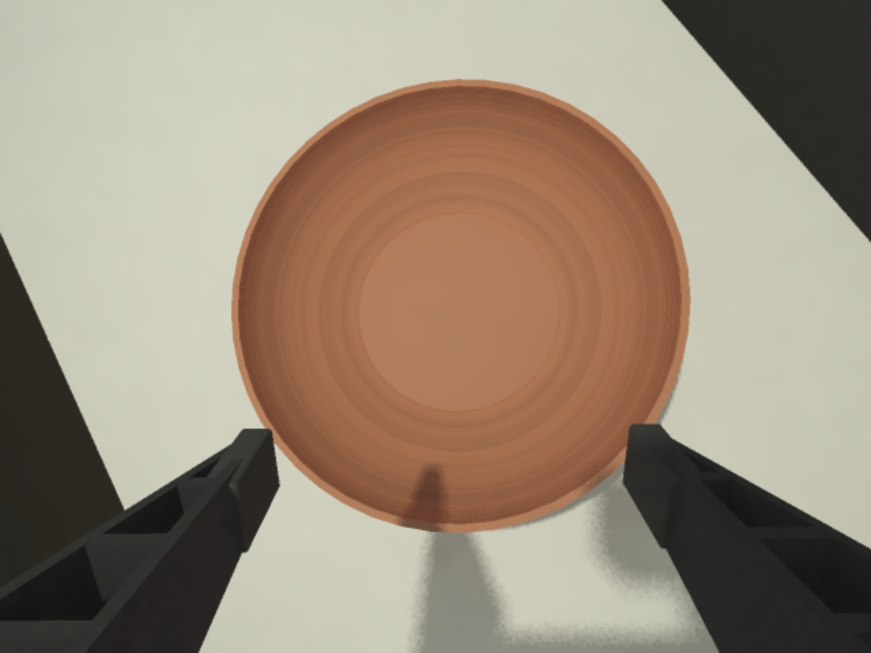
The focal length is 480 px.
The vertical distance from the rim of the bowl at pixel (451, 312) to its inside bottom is 0.058 m.
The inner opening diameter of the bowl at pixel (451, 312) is 0.242 m.
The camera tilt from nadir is 11 deg.
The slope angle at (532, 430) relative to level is 32 deg.
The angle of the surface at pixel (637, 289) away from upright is 42 deg.
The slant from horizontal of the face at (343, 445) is 48 deg.
